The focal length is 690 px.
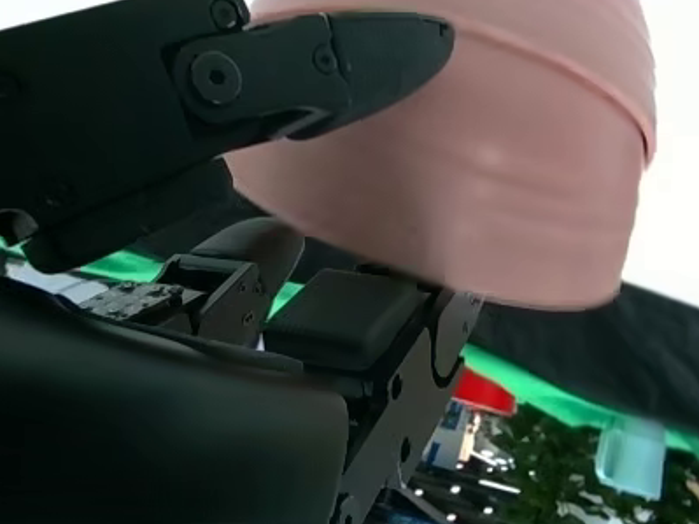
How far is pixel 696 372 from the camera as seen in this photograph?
851mm

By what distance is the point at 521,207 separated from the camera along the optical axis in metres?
0.142

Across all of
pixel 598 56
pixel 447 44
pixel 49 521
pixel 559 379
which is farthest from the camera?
pixel 559 379

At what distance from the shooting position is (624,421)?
89.4 centimetres

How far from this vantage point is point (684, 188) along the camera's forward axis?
0.353m

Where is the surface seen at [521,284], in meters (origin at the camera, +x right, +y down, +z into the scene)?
(0.036, 0.005, 0.146)

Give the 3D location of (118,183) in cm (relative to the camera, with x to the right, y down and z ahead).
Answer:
(-2.8, -1.0, 8.4)

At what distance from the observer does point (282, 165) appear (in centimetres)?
13.4

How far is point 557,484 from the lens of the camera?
3.513 metres

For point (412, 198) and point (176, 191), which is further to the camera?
point (412, 198)

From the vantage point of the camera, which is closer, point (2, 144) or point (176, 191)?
point (2, 144)

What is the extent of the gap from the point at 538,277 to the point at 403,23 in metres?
0.063

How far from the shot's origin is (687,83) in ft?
0.814

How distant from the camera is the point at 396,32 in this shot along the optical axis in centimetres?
11.5

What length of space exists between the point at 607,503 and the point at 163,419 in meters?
3.955

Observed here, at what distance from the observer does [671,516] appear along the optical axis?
3.501 metres

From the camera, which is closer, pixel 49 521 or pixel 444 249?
pixel 49 521

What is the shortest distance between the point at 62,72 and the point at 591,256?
4.76 inches

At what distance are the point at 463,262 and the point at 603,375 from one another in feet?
2.476

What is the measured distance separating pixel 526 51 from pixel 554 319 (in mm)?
707

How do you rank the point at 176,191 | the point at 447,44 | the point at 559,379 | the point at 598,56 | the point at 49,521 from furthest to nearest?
the point at 559,379, the point at 598,56, the point at 447,44, the point at 176,191, the point at 49,521

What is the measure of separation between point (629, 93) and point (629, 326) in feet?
2.423

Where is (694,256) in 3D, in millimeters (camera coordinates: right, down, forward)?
(238, -4, 470)
